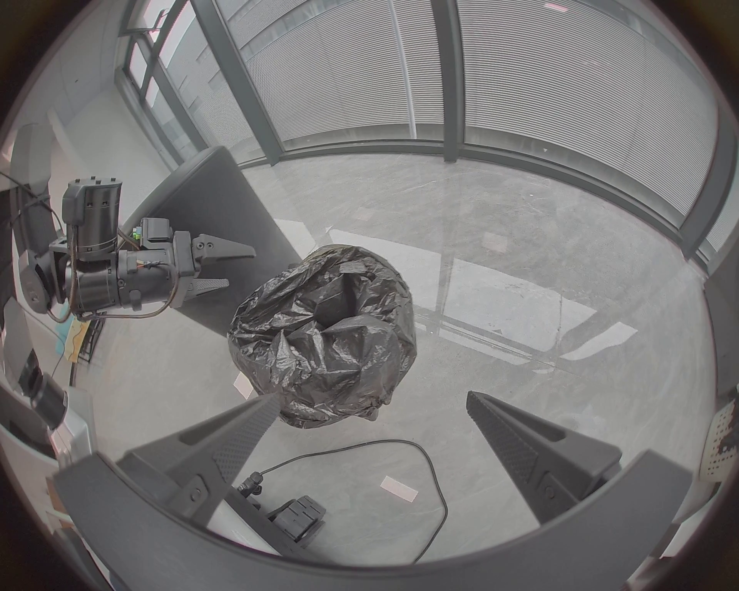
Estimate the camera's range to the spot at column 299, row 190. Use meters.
Approx. 1.014 meters.
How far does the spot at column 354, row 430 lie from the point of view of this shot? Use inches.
Approx. 14.7 inches.
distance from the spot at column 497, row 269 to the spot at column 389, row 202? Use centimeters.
Approx. 47.3 centimeters.
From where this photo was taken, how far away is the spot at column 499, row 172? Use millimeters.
Approx. 711 millimeters.
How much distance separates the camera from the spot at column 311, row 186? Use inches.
Approx. 39.2 inches.
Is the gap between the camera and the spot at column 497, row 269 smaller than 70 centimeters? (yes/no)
Yes.
